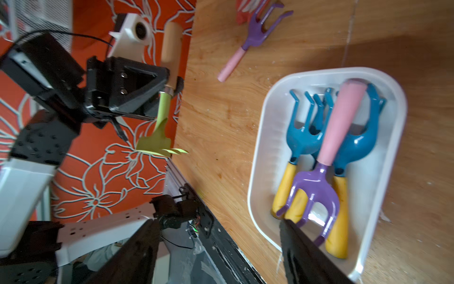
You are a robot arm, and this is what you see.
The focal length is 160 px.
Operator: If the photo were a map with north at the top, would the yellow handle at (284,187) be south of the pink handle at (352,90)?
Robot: yes
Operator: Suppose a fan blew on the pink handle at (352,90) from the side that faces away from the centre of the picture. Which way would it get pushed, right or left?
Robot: left
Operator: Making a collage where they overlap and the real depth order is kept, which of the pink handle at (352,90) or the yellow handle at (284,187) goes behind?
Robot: the yellow handle
